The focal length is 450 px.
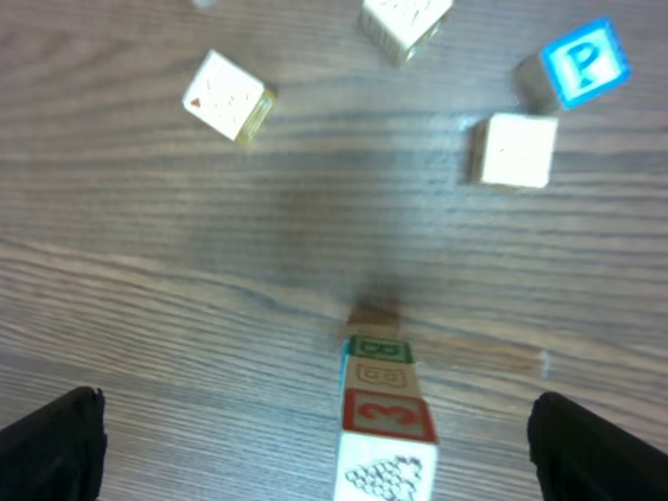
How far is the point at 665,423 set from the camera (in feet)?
0.816

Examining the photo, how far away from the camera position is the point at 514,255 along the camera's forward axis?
0.242 m

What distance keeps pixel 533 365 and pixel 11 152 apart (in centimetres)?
32.1

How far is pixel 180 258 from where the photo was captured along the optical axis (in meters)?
0.257

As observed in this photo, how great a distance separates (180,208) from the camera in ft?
0.831

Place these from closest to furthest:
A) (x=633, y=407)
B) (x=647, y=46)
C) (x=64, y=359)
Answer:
(x=647, y=46) < (x=633, y=407) < (x=64, y=359)

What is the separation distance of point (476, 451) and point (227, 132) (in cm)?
22.2

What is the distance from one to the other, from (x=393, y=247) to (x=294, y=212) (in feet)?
0.188

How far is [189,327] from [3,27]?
19.9 centimetres

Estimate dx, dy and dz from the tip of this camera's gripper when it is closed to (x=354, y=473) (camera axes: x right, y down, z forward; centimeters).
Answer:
(0.8, 3.4, 4.4)

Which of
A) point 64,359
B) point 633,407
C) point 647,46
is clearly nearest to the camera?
point 647,46

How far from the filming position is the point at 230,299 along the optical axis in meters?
0.258

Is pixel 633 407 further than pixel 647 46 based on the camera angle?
Yes

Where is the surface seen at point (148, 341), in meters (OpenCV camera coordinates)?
(-0.110, 0.054, 0.266)

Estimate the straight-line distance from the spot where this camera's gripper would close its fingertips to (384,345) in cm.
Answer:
11.9

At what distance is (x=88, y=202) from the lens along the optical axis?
0.258 meters

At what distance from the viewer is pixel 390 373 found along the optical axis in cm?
18.0

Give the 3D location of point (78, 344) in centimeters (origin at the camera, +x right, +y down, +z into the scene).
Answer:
(-15.5, 5.7, 27.0)

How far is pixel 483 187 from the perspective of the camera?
0.239 meters

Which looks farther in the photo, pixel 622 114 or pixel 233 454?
pixel 233 454

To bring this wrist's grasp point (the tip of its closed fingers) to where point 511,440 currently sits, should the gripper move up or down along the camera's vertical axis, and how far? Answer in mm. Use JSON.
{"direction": "down", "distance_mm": 74}

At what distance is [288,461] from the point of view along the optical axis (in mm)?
270

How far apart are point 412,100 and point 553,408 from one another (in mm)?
184

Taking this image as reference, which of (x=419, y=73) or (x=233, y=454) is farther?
(x=233, y=454)

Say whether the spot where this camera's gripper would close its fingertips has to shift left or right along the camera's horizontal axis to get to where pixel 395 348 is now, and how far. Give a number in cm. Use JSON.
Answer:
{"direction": "right", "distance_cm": 3.0}

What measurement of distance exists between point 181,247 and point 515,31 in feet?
0.694

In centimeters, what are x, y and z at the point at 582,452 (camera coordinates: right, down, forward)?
(4.3, 3.5, 7.8)
